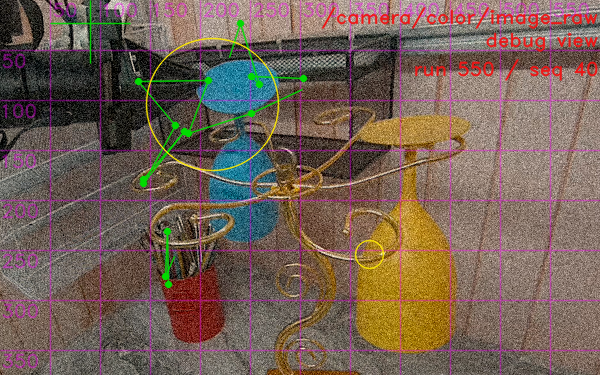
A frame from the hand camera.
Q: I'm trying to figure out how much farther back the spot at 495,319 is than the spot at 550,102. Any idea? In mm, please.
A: 98 mm.
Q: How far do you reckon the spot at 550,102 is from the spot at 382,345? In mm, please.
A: 339 mm.
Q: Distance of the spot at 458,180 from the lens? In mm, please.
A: 630 mm.
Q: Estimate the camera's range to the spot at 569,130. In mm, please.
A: 556 mm.
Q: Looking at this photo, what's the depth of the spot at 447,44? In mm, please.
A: 543 mm.
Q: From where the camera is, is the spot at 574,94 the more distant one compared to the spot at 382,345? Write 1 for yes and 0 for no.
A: 1
